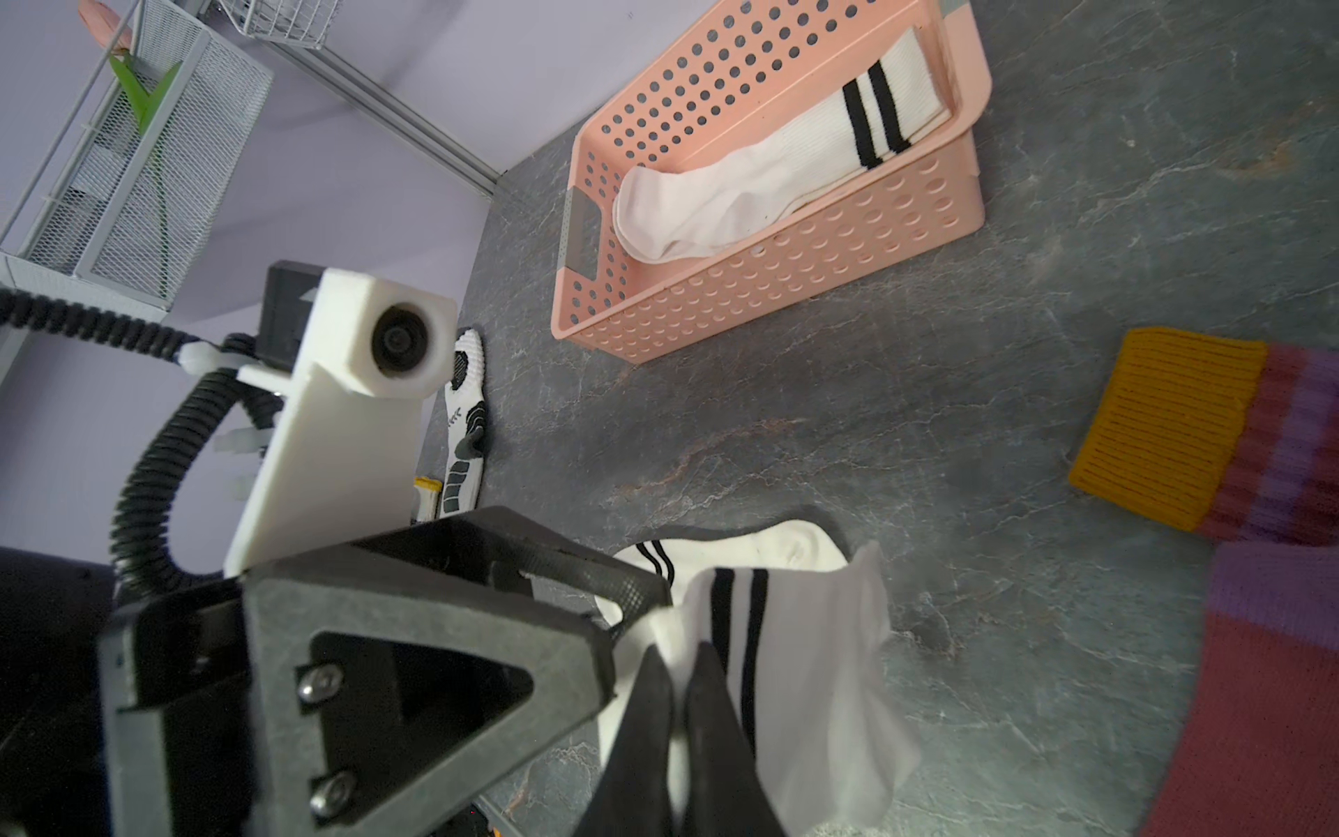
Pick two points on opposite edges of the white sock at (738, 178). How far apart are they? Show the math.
Actual span ≈ 25.0 cm
Opposite edges: (618, 239), (932, 81)
Span in the image = √((932 − 618)² + (239 − 81)²) = 352 px
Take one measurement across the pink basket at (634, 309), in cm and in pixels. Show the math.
Actual span ≈ 29.8 cm
Opposite edges: (563, 229), (985, 63)
Span in the image = √((985 − 563)² + (229 − 63)²) = 453 px
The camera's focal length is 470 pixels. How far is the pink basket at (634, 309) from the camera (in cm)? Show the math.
Depth = focal length × actual span / span in the image = 470 × 29.8 / 453 = 30.9 cm
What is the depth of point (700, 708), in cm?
7.5
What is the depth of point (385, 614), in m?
0.090
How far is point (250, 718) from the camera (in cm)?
9.4
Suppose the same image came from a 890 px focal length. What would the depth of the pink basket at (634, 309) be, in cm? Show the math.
Depth = focal length × actual span / span in the image = 890 × 29.8 / 453 = 58.5 cm
